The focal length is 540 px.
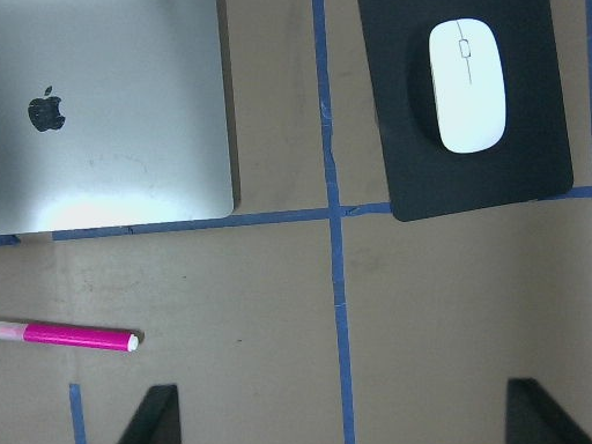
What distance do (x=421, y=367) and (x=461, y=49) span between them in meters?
0.284

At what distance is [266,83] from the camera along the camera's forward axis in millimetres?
465

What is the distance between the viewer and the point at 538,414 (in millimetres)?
126

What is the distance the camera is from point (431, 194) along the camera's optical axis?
479 millimetres

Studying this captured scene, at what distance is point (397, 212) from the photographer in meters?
0.480

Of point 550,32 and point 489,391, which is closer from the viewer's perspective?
point 550,32

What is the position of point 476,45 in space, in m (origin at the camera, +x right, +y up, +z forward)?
(0.151, 0.147, 0.441)

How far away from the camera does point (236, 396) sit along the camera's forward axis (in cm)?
50.0

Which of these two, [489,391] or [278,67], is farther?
[489,391]

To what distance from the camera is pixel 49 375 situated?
1.628ft

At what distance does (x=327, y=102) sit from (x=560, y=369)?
0.326 meters

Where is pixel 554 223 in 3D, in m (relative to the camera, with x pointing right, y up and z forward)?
(0.233, -0.002, 0.484)

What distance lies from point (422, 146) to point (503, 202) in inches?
3.52

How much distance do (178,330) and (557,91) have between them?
0.399 metres

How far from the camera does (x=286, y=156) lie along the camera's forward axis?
473 millimetres

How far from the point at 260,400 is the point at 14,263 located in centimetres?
25.4

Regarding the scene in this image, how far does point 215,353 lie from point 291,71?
26.2 cm

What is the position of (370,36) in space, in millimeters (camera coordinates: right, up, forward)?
(65, 161, 461)

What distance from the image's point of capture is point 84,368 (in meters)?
0.496

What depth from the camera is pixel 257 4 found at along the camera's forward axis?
456 mm
